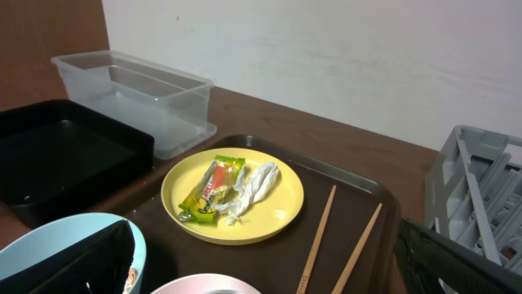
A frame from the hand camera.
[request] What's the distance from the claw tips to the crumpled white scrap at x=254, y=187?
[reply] Roughly 0.261 metres
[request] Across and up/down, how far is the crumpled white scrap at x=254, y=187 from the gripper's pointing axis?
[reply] 0.008 metres to the left / 0.127 metres down
